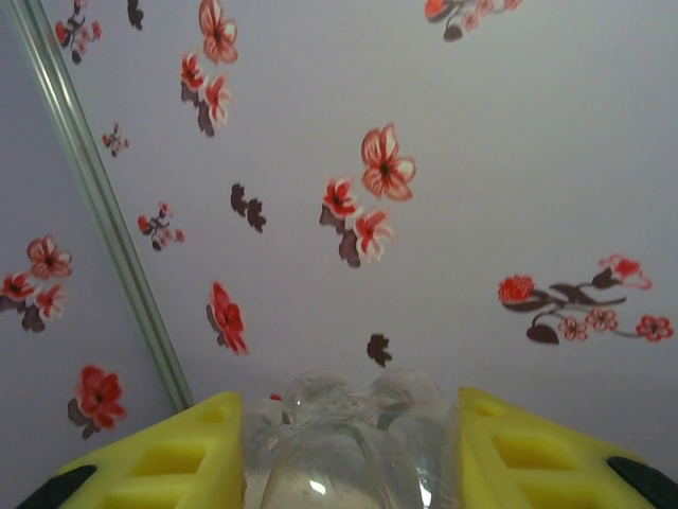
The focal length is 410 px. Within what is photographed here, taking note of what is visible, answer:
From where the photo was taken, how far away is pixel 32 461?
1.990 feet

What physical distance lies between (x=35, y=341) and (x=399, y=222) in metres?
0.58

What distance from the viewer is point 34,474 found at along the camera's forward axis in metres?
0.61

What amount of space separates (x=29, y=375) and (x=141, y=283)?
0.20 metres

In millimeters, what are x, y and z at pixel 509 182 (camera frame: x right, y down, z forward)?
(132, -57, 324)

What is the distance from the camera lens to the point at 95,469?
63 mm

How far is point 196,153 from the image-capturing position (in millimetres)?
529

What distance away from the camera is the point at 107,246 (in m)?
0.69

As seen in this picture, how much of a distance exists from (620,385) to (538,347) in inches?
2.52

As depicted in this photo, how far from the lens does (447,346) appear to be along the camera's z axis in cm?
40.7

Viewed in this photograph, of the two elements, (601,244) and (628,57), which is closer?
(628,57)

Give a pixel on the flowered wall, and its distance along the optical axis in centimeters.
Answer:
[477,159], 33.2 centimeters

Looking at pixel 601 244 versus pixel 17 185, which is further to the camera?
pixel 17 185

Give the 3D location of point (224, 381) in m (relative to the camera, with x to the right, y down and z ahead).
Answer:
(-0.196, 0.209, 0.683)

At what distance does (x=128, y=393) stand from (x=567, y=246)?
720 millimetres

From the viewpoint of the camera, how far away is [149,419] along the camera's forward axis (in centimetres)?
74.2

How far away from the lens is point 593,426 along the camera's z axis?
0.35 meters

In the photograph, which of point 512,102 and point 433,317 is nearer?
point 512,102
